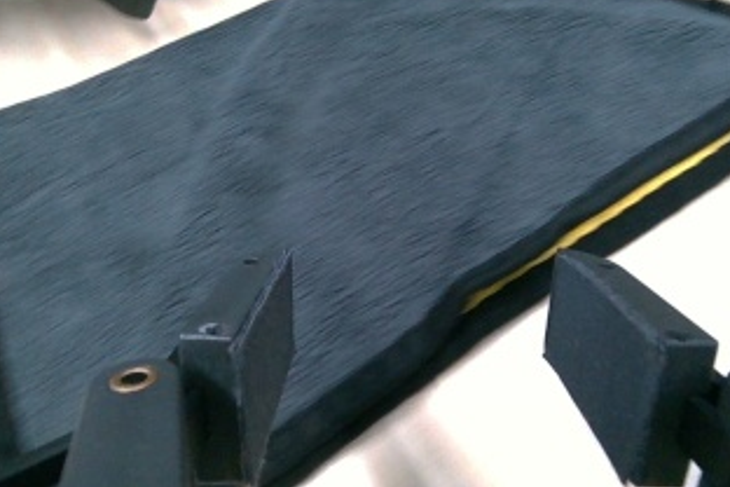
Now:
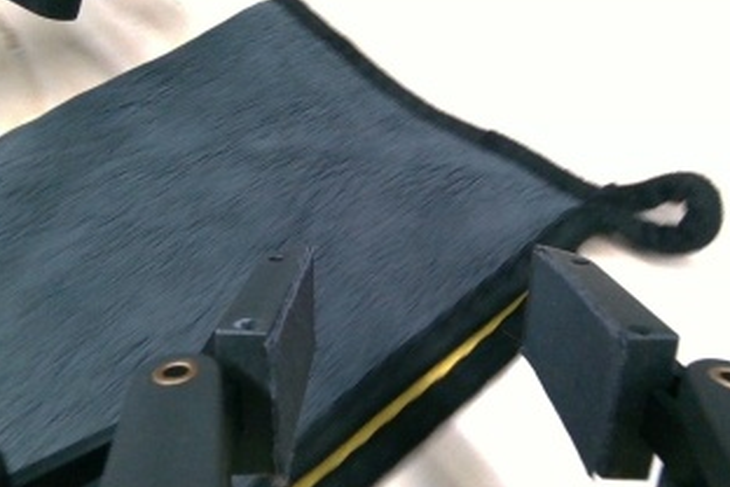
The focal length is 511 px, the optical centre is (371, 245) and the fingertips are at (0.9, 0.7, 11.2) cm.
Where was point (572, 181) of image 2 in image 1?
out of view
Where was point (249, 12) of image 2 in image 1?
out of view
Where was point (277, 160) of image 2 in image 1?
[523, 16]
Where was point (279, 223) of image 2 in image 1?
[530, 63]
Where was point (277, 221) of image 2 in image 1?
[530, 58]
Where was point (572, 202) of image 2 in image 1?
out of view
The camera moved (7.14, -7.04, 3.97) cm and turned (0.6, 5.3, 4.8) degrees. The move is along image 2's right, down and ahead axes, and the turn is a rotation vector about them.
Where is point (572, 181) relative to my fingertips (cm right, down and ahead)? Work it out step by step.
Match in image 1: out of view, so can't triangulate
Depth: about 16.9 cm
Right of the camera = (x - centre x) * depth / focal length = (572 - 371) * 16.9 / 511 = 6.6 cm
Down from the camera = (y - centre y) * depth / focal length = (181 - 245) * 16.9 / 511 = -2.1 cm
From the fingertips = (right, down, depth) - fingertips = (6.6, -2.1, 16.9) - (0.9, 0.7, 11.2) = (5.7, -2.8, 5.7) cm
Between the fingers? no
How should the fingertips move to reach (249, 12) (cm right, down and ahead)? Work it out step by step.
Match in image 1: out of view, so can't triangulate
Depth: about 23.5 cm
Right of the camera = (x - centre x) * depth / focal length = (249 - 371) * 23.5 / 511 = -5.6 cm
Down from the camera = (y - centre y) * depth / focal length = (12 - 245) * 23.5 / 511 = -10.7 cm
From the fingertips = (right, down, depth) - fingertips = (-5.6, -10.7, 23.5) - (0.9, 0.7, 11.2) = (-6.5, -11.4, 12.3) cm
Between the fingers? no
